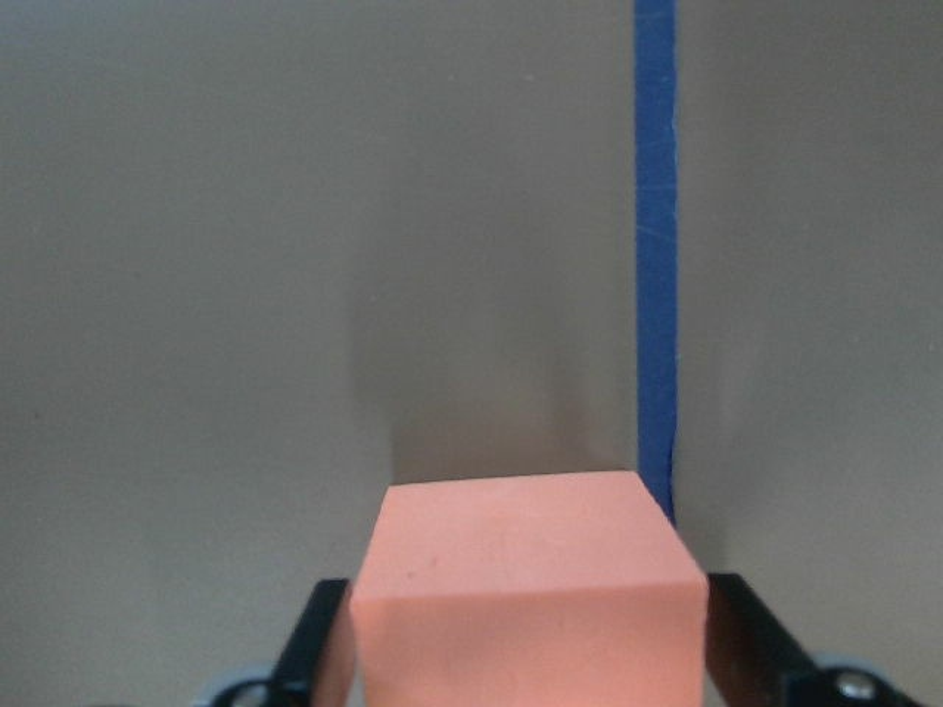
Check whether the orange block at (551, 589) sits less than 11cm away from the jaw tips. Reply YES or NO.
YES

